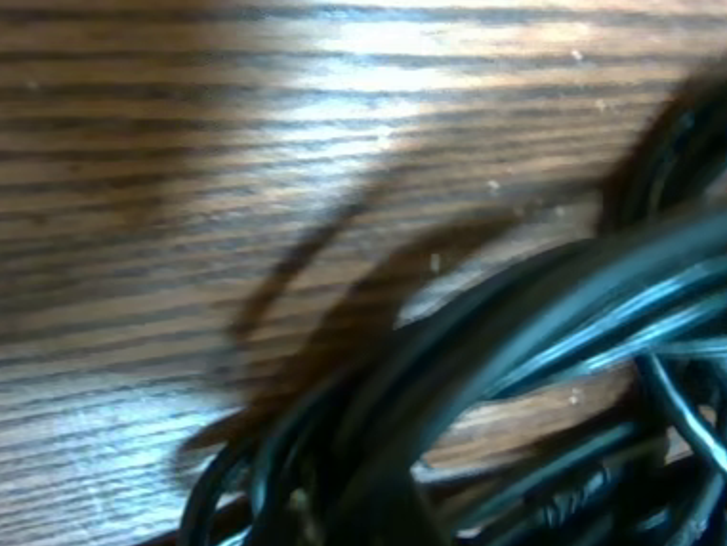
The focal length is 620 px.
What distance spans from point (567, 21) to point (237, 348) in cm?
6.6

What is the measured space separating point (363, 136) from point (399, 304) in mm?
29

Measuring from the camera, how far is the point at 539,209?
3.87 inches

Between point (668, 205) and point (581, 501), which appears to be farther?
point (581, 501)

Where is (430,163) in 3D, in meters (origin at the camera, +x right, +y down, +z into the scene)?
(0.010, -0.016, 0.089)

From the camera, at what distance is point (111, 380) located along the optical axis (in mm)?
90

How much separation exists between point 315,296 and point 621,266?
0.144ft

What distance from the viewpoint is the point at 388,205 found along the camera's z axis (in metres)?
0.090

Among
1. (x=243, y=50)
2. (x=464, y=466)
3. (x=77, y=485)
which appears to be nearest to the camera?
(x=243, y=50)

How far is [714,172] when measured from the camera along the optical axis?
0.319 ft

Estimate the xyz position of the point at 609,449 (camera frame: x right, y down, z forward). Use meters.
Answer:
(0.050, 0.036, 0.127)

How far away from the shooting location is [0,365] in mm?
83

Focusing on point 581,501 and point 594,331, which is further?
point 581,501

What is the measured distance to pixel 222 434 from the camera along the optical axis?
10.1 cm

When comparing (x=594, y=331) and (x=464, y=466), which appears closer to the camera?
(x=594, y=331)

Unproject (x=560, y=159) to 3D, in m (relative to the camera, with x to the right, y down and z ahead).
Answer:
(0.030, -0.018, 0.095)

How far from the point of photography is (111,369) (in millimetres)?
89

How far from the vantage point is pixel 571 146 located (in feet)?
0.310

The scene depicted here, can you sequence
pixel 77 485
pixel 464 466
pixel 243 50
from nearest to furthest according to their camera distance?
pixel 243 50
pixel 77 485
pixel 464 466

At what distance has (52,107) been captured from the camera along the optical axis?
2.76 inches

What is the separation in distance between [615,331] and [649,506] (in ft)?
0.192
